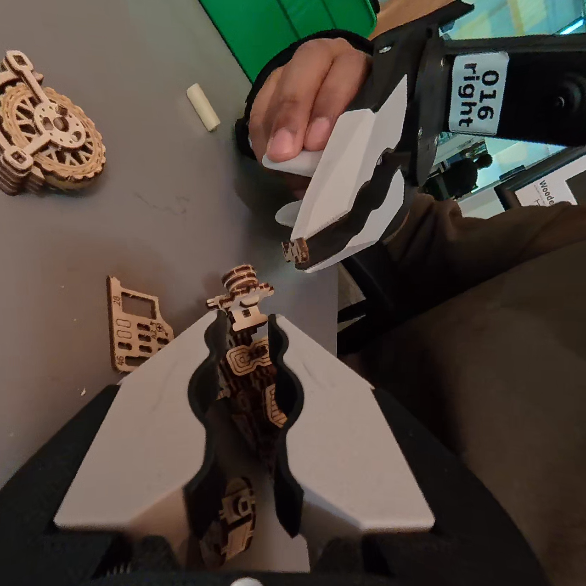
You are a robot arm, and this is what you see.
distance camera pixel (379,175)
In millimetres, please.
212 mm.
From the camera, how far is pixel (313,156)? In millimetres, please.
188 mm.
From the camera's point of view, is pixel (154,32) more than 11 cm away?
Yep.
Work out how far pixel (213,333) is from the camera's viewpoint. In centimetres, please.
11.6 cm.
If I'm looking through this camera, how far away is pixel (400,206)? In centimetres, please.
23.4 cm.
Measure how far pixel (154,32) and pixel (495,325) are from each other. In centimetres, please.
30.9 cm.
